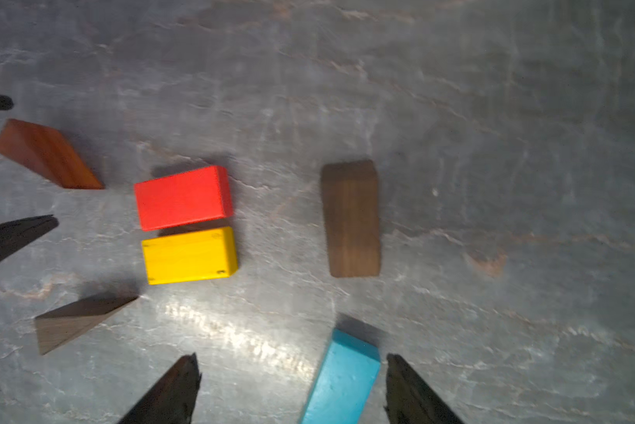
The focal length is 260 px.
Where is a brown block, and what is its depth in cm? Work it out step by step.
Location: (351, 218)
Edge pixels: (324, 221), (379, 217)
Size in the image = √((379 - 324)² + (221 - 217)²) = 55 px
Actual size ≈ 2.9 cm
Distance from the camera = focal length · actual size / size in the image = 260 · 2.9 / 55 = 13.7 cm
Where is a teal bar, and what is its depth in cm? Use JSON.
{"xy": [340, 396], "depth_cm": 15.2}
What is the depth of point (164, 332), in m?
0.19
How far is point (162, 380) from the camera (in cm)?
7.9
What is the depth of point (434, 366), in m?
0.15
